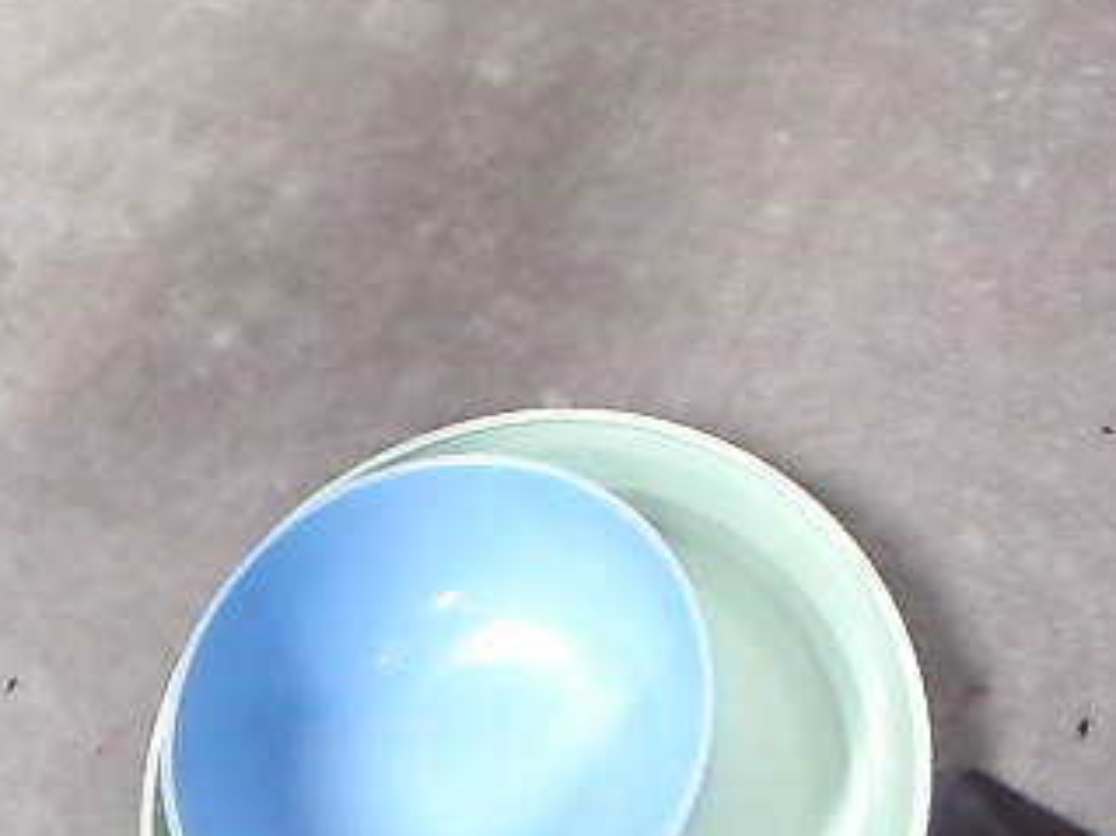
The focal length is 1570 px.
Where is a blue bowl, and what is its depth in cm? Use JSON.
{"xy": [446, 694], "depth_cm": 42.9}
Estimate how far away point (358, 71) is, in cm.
58.5
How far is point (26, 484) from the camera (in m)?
0.528
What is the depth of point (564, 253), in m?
0.503
